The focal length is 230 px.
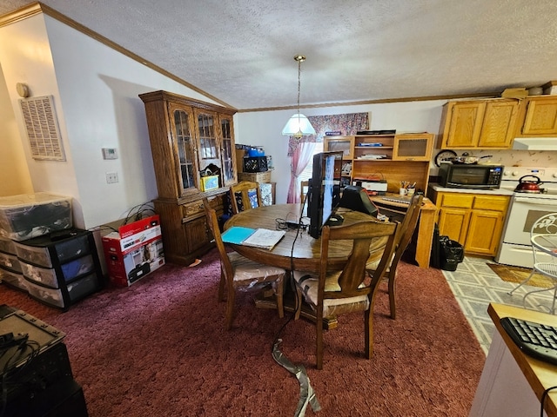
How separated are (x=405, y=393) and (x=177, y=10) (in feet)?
9.90

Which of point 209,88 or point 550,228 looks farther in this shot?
point 209,88

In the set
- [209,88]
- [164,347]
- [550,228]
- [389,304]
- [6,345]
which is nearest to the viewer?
[6,345]

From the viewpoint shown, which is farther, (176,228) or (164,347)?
(176,228)

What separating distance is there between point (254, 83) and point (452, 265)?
3312 mm

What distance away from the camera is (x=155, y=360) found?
152cm

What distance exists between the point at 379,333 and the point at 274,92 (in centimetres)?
326

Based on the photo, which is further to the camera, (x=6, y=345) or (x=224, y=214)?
(x=224, y=214)

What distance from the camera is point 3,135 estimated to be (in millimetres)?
2375

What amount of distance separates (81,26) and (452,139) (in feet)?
13.4

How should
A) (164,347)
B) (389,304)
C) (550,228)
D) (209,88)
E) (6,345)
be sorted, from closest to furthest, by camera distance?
(6,345), (164,347), (389,304), (550,228), (209,88)

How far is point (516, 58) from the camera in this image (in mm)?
2178

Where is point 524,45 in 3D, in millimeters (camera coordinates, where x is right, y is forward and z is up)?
(2101, 1983, 1394)

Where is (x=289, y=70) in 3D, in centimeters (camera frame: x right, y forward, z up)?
(13, 273, 162)

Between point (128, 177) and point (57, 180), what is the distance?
1.86ft

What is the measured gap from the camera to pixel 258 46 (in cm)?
221

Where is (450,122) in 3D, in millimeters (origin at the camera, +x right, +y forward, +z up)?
(2178, 2941, 1086)

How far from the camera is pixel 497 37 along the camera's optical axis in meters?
1.91

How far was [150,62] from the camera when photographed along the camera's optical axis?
103 inches

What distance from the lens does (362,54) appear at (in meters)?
2.28

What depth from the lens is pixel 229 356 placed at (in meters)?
1.55

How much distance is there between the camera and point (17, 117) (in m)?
2.19

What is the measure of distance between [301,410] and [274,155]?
12.1 feet
